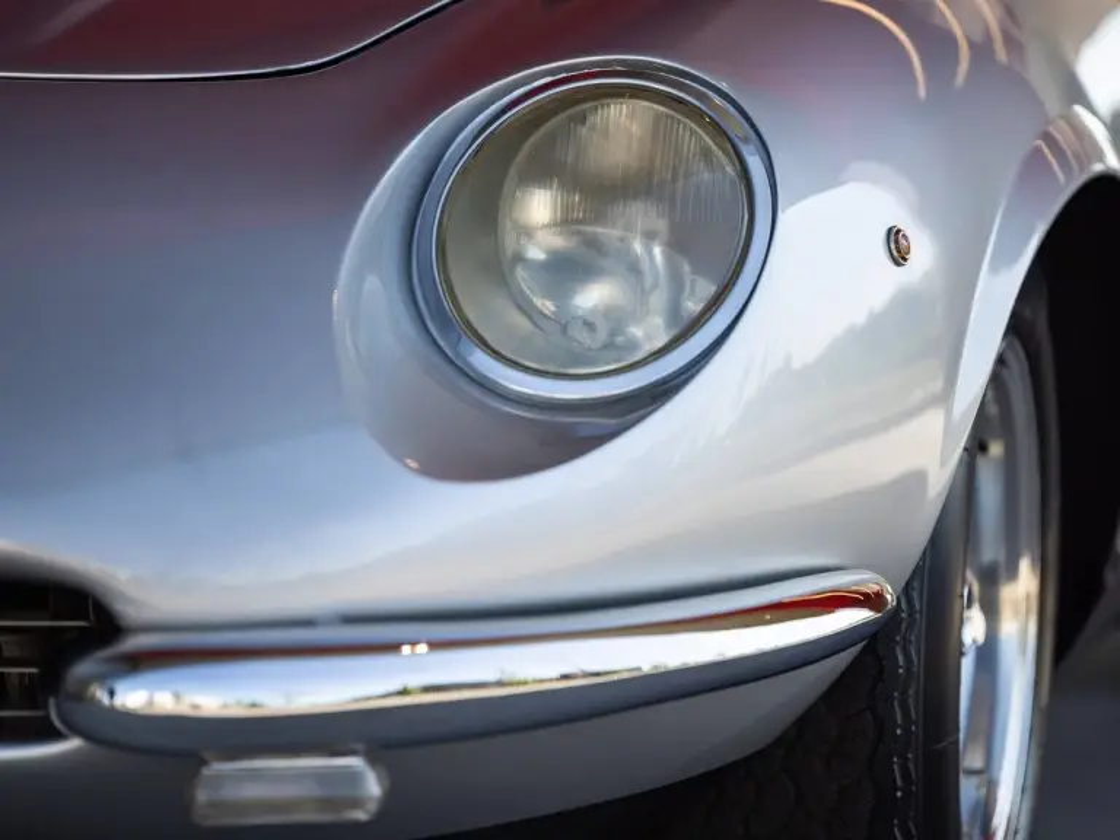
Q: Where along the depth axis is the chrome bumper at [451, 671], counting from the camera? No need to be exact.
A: The distance between the lens and the chrome bumper at [451, 671] is 126 centimetres.
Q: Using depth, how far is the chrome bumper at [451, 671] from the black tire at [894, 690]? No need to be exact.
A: The distance from the chrome bumper at [451, 671] to the black tire at [894, 690] is 35 centimetres.
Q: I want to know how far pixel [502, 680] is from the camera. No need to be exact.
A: Relative to the camera, pixel [502, 680] sits at a depth of 127 centimetres.
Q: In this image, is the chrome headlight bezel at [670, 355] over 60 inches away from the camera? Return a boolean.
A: false
